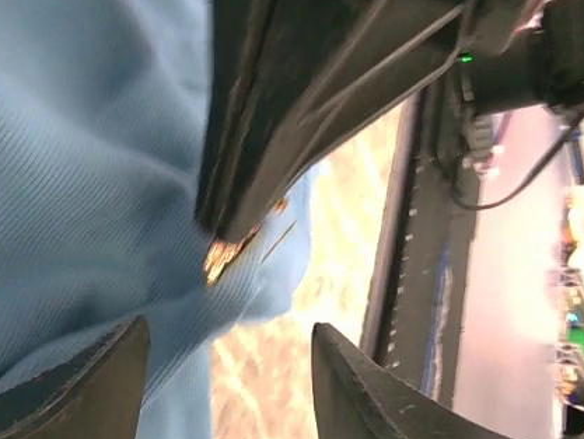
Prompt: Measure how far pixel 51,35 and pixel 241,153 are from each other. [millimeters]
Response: 94 mm

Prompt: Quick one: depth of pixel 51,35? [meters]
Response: 0.175 m

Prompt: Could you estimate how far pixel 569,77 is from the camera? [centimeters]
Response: 42.6 cm

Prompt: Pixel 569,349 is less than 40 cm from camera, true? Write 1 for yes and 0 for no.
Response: 0

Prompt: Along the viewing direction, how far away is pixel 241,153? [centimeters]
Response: 12.4 cm

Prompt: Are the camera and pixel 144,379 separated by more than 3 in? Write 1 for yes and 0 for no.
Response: 1

